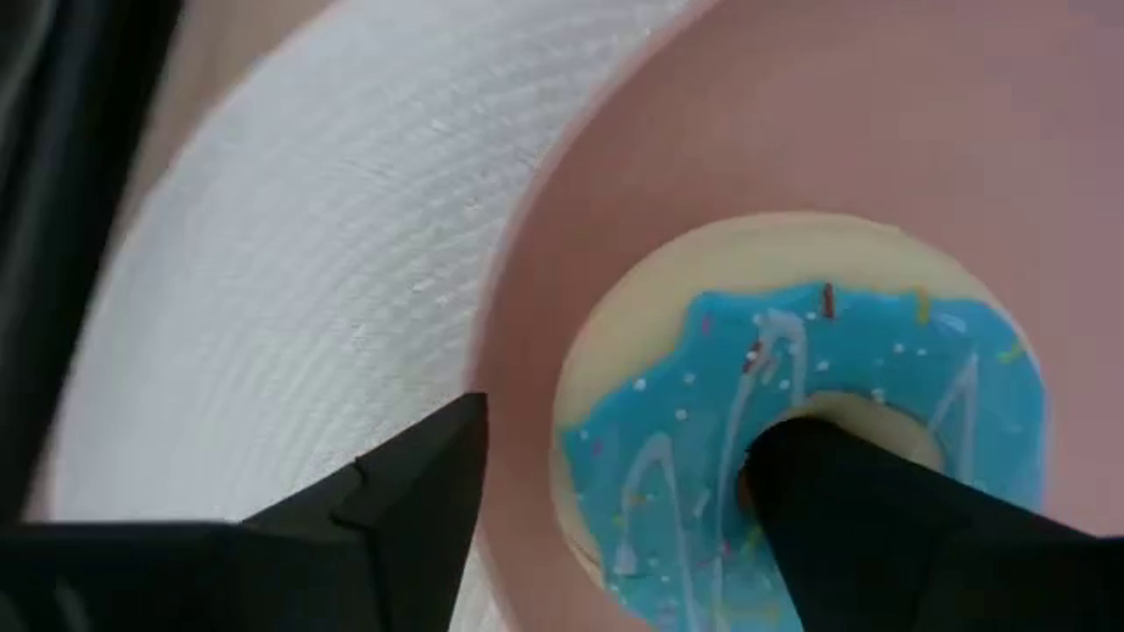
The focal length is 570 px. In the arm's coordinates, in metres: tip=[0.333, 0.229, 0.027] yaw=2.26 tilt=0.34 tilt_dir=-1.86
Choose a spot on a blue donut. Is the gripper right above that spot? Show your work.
Blue donut: pixel (703, 401)
Spot straight below the gripper: (618, 422)
Error right in the image: about 0.016 m
Error up in the image: about 0.008 m
Image right, in the arm's axes = (cos(yaw), sin(yaw)) = (cos(2.26), sin(2.26)) = (-0.636, 0.772)
Image up, in the arm's axes = (-sin(yaw), cos(yaw)) = (-0.772, -0.636)
Move = error right * image right + error up * image up = 0.016 * (-0.636, 0.772) + 0.008 * (-0.772, -0.636) = (-0.016, 0.007) m
Goal = tip + move = (0.333, 0.229) + (-0.016, 0.007) = (0.317, 0.236) m
Distance to move = sqrt((-0.016)^2 + 0.007^2) = 0.017 m
Lined up (within 0.02 m)? 0.017 < 0.02, so yes
